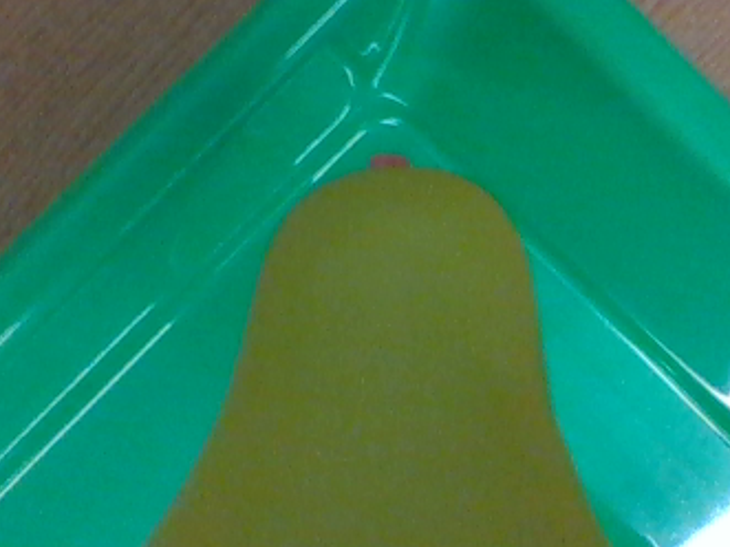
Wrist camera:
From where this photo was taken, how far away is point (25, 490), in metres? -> 0.347 metres
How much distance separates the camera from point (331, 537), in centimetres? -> 12.6 centimetres
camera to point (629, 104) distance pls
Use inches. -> 8.8 inches
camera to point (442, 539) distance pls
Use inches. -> 4.9 inches
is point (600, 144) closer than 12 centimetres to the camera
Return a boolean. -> False
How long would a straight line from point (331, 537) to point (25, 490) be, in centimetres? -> 23.8 centimetres
